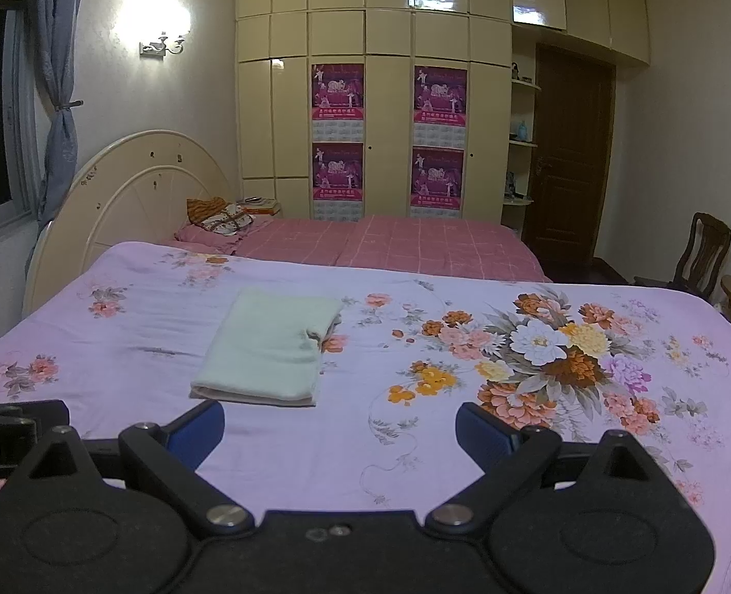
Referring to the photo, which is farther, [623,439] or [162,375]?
[162,375]

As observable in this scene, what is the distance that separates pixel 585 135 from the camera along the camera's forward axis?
290.3cm

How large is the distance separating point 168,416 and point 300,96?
106.14 inches

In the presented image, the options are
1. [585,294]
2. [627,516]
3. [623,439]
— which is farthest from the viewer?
[585,294]

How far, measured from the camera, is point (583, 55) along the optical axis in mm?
2564

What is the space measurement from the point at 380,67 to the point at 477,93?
2.386ft

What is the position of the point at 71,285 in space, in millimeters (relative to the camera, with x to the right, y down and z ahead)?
(-698, -38, 719)

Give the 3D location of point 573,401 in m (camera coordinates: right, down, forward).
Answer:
(0.327, 0.158, 0.520)

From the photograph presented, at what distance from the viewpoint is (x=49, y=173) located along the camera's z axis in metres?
0.995

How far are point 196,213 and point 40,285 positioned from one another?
1.162m

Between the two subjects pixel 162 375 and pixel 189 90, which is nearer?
pixel 162 375

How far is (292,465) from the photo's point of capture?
0.414 metres

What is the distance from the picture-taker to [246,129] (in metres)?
2.696

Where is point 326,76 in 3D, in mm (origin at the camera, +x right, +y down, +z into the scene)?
(-264, -1629, 2494)

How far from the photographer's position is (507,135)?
2.599 meters

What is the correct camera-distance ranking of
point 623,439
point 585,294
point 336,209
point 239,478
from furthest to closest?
point 336,209 → point 585,294 → point 239,478 → point 623,439

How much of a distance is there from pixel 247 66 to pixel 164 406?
9.302ft

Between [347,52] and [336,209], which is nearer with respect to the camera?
[347,52]

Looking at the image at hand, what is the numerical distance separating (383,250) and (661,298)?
4.129 ft

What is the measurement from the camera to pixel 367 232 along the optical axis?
81.50 inches

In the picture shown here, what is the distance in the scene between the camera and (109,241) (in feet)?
4.574

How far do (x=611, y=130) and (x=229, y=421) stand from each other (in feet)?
12.726

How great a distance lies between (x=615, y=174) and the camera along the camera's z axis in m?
3.016
